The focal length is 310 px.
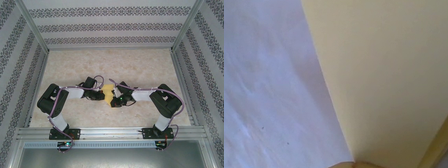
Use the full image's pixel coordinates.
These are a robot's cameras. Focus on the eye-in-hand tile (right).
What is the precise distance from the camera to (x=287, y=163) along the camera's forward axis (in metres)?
0.125

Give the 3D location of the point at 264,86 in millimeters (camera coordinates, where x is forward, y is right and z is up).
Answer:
(119, -27, -1)

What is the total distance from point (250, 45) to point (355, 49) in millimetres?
52

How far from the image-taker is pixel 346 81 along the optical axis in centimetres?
8.6

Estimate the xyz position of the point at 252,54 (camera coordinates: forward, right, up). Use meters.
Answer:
(0.117, -0.031, 0.011)

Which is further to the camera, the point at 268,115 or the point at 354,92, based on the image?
the point at 268,115

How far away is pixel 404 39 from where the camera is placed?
68 mm

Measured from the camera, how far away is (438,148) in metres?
0.072

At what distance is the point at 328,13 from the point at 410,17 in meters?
0.025

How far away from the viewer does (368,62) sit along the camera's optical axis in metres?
0.079

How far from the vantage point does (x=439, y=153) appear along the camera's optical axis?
72 mm

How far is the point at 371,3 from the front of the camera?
0.235 ft

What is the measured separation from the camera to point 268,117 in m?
0.124

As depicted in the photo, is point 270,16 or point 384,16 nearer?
point 384,16

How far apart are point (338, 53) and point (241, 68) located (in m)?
0.058

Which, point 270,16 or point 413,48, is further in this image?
point 270,16

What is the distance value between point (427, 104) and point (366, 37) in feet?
0.072

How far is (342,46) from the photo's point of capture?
83 millimetres

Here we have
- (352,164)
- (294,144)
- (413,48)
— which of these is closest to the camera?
(413,48)

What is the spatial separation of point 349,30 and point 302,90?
3.1 centimetres

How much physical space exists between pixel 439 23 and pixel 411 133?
0.094 feet

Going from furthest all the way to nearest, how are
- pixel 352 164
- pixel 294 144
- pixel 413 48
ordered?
pixel 294 144 → pixel 352 164 → pixel 413 48

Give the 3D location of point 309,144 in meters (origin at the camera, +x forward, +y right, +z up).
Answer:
(0.110, -0.009, -0.021)
